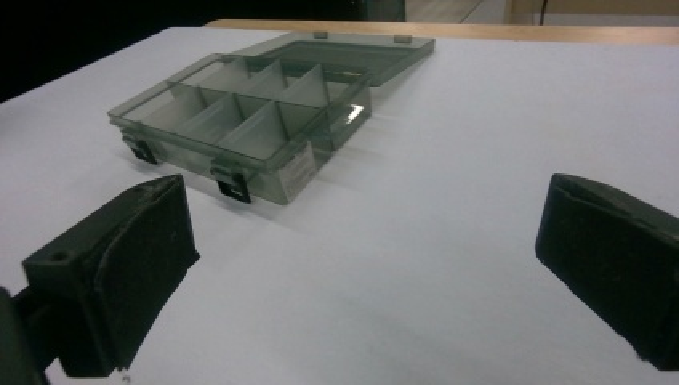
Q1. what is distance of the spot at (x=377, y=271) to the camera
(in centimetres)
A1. It's about 19.0 centimetres away.

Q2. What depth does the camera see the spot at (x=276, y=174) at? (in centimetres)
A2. The camera is 21.9 centimetres from the spot at (x=276, y=174).

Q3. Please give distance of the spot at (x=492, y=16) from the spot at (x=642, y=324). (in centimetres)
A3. Roughly 237.8 centimetres in a straight line.

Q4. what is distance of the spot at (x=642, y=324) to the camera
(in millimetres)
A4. About 65 millimetres.

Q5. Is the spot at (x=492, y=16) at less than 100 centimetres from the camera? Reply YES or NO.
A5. NO

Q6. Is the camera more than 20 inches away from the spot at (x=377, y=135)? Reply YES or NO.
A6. NO

